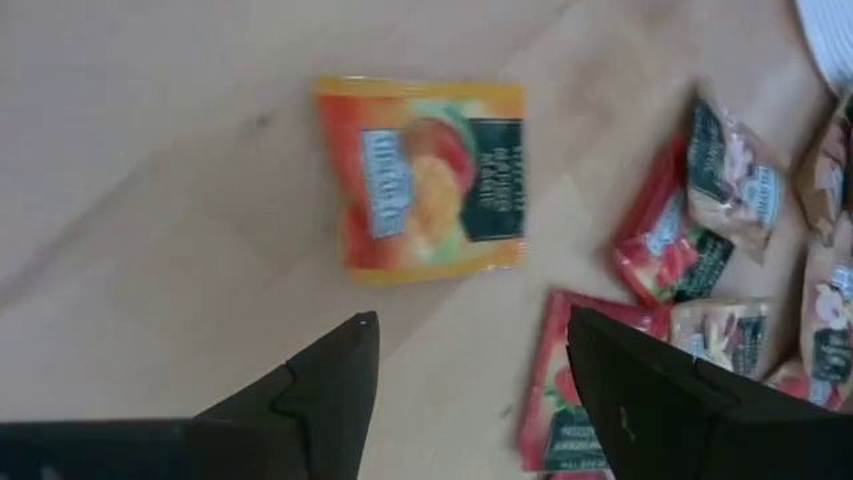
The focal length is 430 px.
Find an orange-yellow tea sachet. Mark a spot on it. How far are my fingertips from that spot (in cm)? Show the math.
Where the fingertips would meet: at (470, 321), depth ≈ 11.0 cm
Orange-yellow tea sachet: at (424, 138), depth ≈ 13.3 cm
Forward = object depth - fingertip depth = 13.3 - 11.0 = 2.3 cm
Right of the fingertips ≈ -1.2 cm
Down from the fingertips ≈ -5.2 cm
Total distance = sqrt(forward^2 + right^2 + down^2) = sqrt(2.3^2 + (-1.2)^2 + (-5.2)^2) = 5.8 cm
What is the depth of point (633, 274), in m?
0.176
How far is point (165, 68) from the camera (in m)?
0.108
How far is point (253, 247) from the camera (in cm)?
12.2
